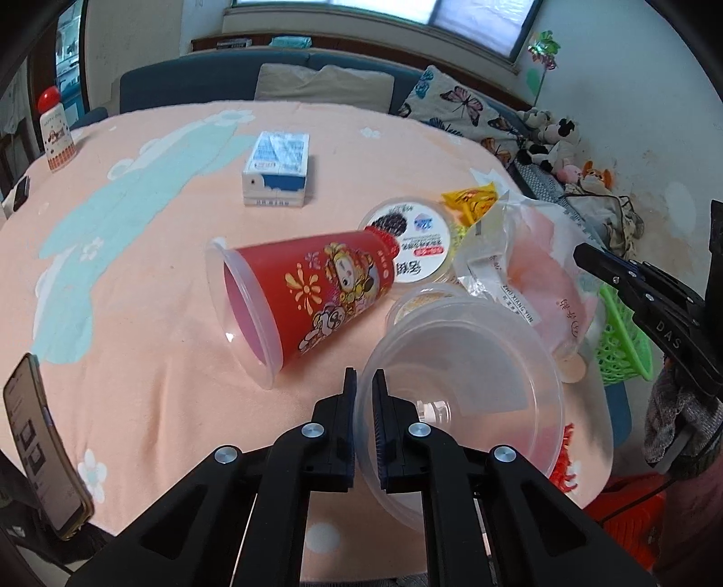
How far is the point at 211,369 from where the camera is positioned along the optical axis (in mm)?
170

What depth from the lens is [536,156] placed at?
3.298 feet

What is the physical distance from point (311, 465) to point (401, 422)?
32 mm

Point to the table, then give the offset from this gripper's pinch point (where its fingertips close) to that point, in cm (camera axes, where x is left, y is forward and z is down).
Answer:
(136, 253), offset (21.9, 7.2, -8.7)

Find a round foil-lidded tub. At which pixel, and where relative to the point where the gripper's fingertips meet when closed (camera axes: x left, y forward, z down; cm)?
(409,246), offset (-4.0, 9.0, -8.4)

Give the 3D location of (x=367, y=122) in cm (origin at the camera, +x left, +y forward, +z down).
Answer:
(-1.3, 45.2, -35.6)

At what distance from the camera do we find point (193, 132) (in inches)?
13.15

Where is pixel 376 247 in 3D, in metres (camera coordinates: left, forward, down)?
(-0.011, 0.189, -0.041)

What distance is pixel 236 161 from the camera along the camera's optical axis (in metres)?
0.304

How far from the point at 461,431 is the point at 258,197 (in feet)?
0.879

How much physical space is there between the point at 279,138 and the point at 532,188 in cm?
121.4

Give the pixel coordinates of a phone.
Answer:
(41, 456)

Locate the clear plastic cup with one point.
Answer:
(466, 361)

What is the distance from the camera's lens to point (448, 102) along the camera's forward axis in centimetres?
90.8

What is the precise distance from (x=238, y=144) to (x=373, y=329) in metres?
0.336

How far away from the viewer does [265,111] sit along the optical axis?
1.344 ft

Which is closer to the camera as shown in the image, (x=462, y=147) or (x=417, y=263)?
(x=417, y=263)

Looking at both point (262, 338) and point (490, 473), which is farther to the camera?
point (262, 338)

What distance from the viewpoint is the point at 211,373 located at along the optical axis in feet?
0.554

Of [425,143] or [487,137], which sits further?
[487,137]

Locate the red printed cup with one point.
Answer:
(312, 294)

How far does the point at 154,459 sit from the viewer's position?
4.90 inches

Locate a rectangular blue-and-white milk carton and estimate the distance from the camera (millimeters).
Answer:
(278, 170), 237 millimeters
